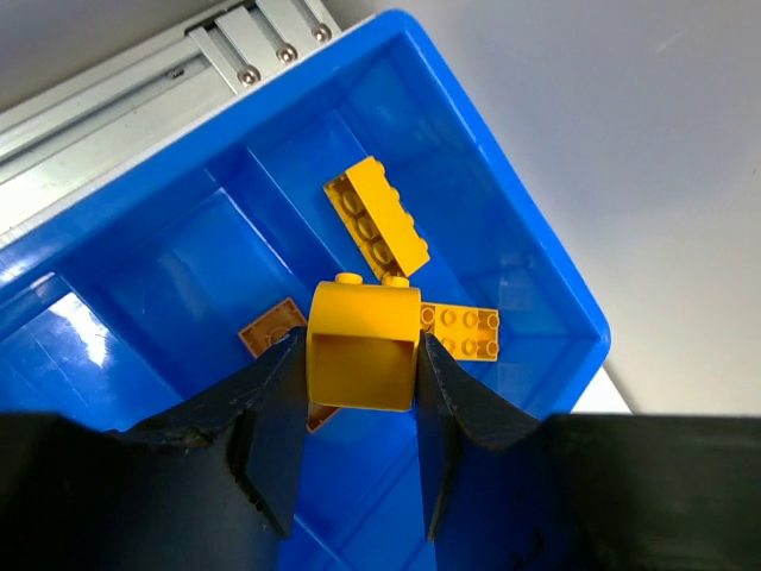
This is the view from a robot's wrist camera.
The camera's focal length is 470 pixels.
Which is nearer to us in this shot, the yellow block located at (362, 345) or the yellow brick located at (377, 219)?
the yellow block

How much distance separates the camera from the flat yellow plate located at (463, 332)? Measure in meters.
0.279 meters

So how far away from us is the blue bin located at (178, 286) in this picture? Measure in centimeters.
22.3 centimeters

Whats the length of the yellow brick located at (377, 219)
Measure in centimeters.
6.4 centimeters

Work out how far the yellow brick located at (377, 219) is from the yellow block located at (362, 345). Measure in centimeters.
11.8 centimeters

